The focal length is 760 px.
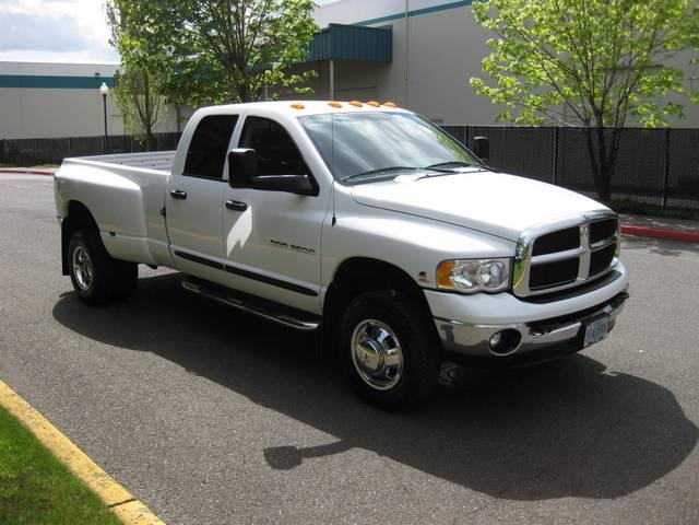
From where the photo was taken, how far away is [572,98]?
17.0m

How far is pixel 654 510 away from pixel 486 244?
1.62 m

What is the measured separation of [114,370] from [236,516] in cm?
248

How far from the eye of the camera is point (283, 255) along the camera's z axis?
17.7 feet

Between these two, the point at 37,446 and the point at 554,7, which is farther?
the point at 554,7

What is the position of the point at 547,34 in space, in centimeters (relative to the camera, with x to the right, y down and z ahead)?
(401, -461, 1529)

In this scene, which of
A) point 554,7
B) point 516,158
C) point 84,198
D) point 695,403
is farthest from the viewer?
point 516,158

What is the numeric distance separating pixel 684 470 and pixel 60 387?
4.07 m

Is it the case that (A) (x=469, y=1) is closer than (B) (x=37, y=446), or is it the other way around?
(B) (x=37, y=446)

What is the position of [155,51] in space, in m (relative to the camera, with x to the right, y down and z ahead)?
(-5.23, -5.68, 20.39)

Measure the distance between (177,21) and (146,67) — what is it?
6.36 feet

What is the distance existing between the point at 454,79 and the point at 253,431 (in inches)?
832

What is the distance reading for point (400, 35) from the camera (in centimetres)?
2608

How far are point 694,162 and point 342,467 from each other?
13769mm

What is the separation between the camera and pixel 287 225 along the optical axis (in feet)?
17.5

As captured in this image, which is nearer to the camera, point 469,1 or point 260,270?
point 260,270

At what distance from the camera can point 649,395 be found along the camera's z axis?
510 cm

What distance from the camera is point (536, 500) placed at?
3742 mm

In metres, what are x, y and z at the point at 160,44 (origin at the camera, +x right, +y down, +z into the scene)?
(-5.08, -5.84, 20.23)

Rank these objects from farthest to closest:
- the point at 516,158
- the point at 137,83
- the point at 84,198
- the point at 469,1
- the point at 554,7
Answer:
the point at 137,83, the point at 469,1, the point at 516,158, the point at 554,7, the point at 84,198

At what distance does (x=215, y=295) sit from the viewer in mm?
6090

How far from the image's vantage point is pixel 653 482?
391cm

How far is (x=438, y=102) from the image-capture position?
81.8ft
